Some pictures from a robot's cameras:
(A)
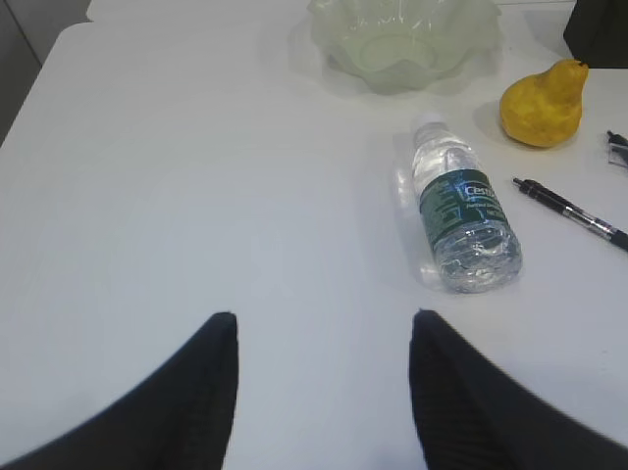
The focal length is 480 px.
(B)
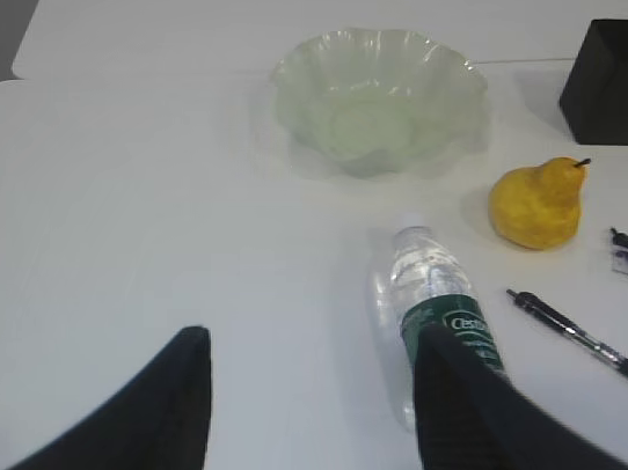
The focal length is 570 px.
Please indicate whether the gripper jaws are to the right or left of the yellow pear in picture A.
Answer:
left
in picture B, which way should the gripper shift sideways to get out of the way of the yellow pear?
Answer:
left
